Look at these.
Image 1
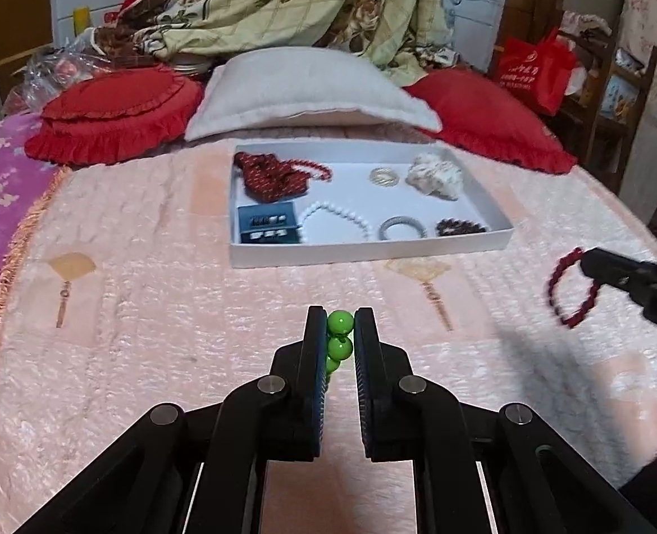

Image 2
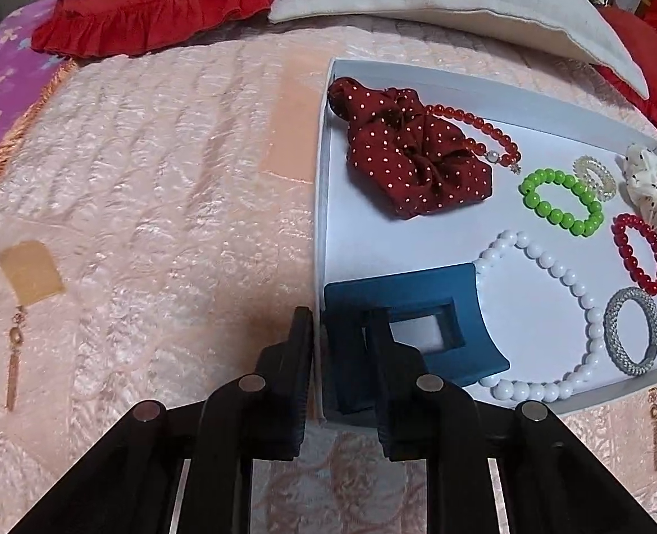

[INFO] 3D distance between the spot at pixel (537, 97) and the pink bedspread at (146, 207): 26.9 centimetres
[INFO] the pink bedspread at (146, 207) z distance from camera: 17.0 centimetres
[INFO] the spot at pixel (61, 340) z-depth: 13.4 centimetres
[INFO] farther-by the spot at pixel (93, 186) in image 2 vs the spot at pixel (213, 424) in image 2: 10.8 centimetres
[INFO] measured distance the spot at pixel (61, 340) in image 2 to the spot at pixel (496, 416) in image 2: 18.6 centimetres
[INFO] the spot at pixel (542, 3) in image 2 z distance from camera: 21.0 centimetres
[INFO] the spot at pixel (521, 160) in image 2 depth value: 19.9 centimetres
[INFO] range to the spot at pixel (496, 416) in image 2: 7.1 centimetres
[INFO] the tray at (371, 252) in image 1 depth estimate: 35.6 centimetres
